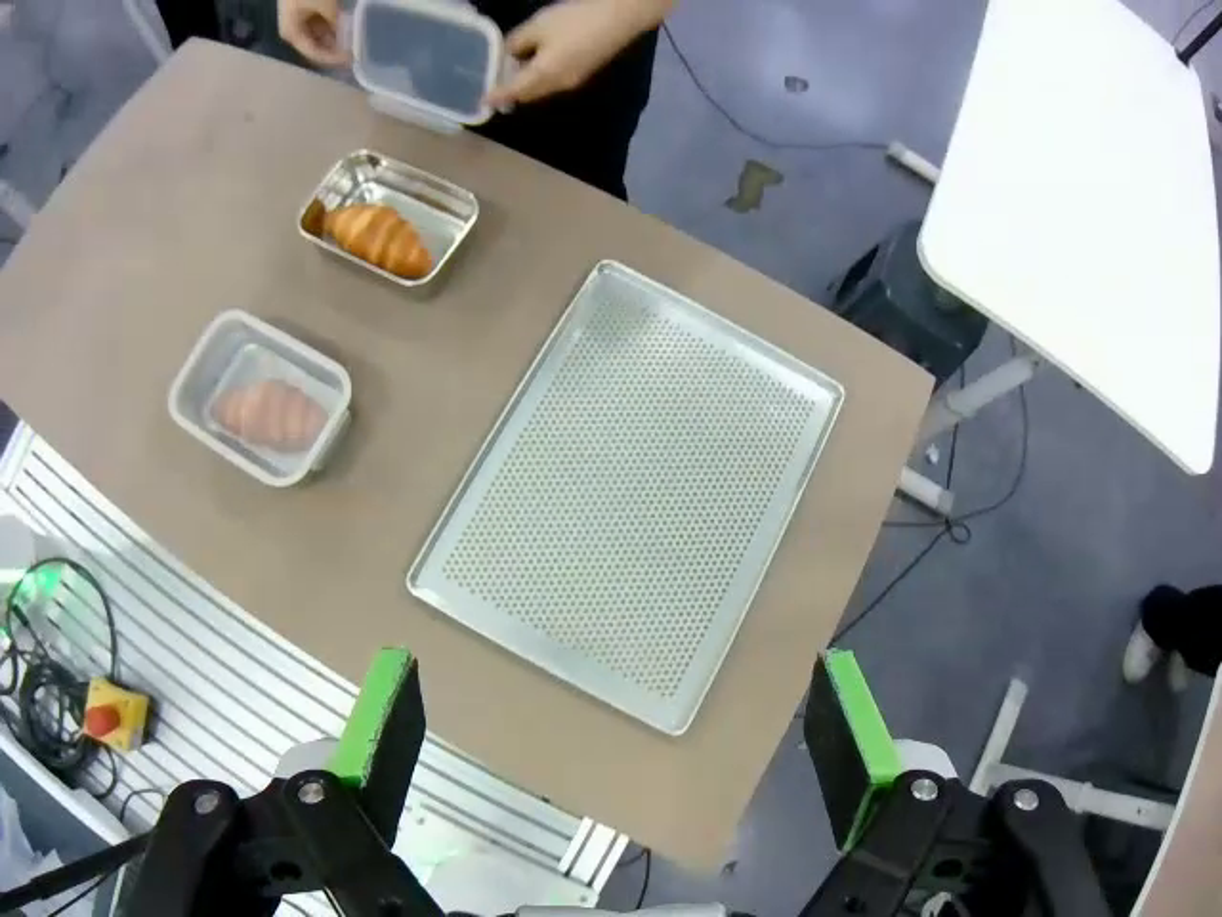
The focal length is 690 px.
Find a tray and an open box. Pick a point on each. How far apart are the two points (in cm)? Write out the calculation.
Tray: pixel (631, 488), depth ≈ 68.8 cm
Open box: pixel (386, 214), depth ≈ 68.6 cm
Offset in the image plane ≈ 39.5 cm
Depth offset = 68.8 - 68.6 = 0.2 cm
Straight-line distance = √(offset in the image plane² + depth offset²) = √(39.5² + 0.2²) = 39.5 cm
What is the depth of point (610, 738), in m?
0.63
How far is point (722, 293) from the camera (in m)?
0.75
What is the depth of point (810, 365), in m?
0.73
